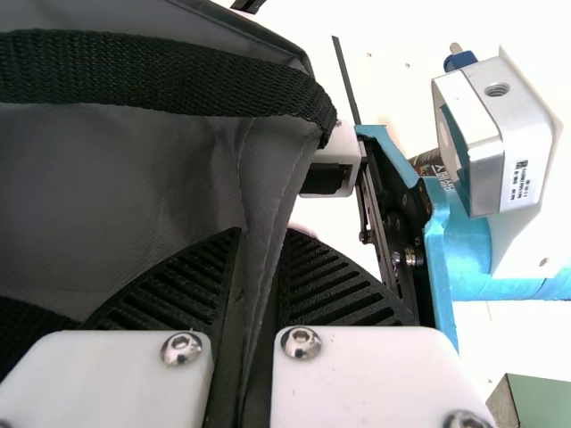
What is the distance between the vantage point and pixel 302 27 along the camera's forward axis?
518 mm

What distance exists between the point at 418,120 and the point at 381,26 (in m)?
0.207

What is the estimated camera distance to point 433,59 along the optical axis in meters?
0.758

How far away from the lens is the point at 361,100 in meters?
0.581

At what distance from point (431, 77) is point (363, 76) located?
0.266 m

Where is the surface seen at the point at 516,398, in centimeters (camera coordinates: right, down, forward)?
(55.0, 45.2, 82.1)

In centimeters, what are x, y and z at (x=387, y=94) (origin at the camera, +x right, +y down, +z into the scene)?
(18.8, -21.1, 63.8)

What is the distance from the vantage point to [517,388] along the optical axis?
81.8 centimetres

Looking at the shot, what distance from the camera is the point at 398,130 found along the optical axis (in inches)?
25.01

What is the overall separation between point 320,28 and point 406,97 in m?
0.241

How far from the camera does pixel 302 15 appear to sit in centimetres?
49.4

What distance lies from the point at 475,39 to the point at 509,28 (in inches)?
2.34

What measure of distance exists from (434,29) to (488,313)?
0.569m

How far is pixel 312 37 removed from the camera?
1.735 ft

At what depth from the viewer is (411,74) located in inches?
28.28

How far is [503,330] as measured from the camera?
0.700 meters

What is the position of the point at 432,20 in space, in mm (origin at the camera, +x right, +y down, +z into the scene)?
(253, -324, 595)

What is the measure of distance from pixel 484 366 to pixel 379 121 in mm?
507
